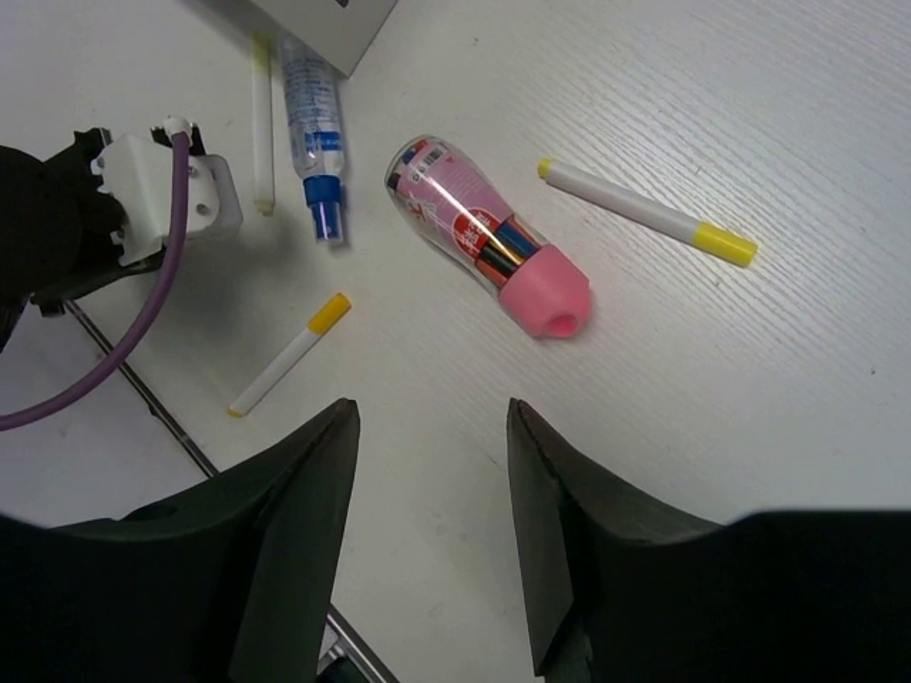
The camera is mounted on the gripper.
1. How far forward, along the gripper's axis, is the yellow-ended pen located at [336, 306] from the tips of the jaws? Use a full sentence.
The remaining forward travel before the fingers are even with the yellow-ended pen located at [336, 306] is 16.9 centimetres.
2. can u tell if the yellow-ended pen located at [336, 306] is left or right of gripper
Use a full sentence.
Relative to the end effector, the yellow-ended pen located at [336, 306] falls on the left.
